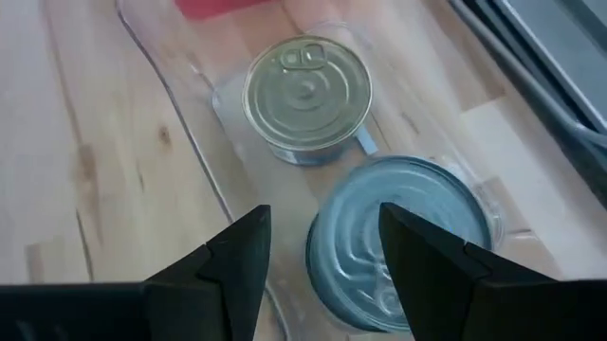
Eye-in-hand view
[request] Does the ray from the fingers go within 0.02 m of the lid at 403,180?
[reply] no
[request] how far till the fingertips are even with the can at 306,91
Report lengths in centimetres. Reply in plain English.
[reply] Looking down the gripper's axis, the fingertips are behind the can at 306,91 by 11.6 cm.
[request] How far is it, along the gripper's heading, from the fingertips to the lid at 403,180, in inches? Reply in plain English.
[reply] Measured along the approach axis, the fingertips are short of the lid at 403,180 by 2.3 in.
